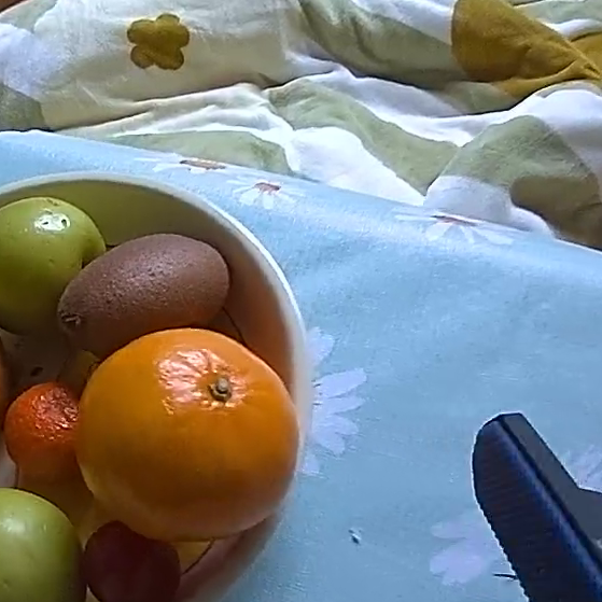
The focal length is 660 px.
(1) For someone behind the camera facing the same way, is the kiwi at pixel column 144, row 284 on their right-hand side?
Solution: No.
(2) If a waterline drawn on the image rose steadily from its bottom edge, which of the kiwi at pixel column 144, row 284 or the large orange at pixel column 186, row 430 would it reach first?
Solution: The large orange.
